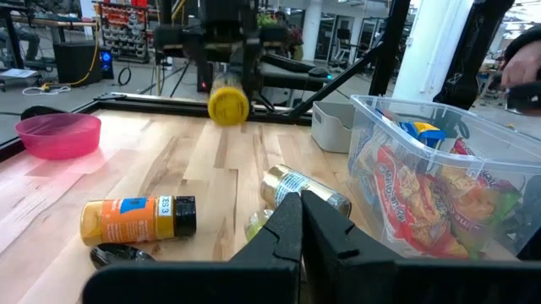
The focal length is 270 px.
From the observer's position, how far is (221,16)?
0.350 metres

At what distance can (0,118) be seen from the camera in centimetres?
240.1

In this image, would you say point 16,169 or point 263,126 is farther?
point 263,126

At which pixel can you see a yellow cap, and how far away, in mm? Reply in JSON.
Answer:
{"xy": [229, 105], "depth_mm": 310}

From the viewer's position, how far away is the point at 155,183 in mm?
419

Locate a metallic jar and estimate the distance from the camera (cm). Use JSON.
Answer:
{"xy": [283, 182], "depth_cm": 36.0}

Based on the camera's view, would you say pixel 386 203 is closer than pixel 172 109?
Yes

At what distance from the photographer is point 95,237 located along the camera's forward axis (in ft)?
0.881

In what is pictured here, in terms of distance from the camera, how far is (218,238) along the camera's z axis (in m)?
0.327

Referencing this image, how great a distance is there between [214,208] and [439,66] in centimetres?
342.2

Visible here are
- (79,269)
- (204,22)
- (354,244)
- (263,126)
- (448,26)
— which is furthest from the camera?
(448,26)

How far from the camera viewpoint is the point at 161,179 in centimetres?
43.3

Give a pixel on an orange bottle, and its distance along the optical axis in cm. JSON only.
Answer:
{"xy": [136, 219], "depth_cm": 27.8}

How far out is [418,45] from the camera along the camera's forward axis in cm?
309.3

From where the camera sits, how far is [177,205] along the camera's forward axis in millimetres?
299

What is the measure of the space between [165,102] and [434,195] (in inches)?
27.31

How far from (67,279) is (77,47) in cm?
405.7

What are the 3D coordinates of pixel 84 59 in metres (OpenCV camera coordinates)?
(-2.391, -1.206, 3.429)

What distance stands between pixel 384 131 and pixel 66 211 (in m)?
0.406

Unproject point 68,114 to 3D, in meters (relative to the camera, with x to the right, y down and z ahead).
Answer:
(-0.391, -0.077, 0.518)
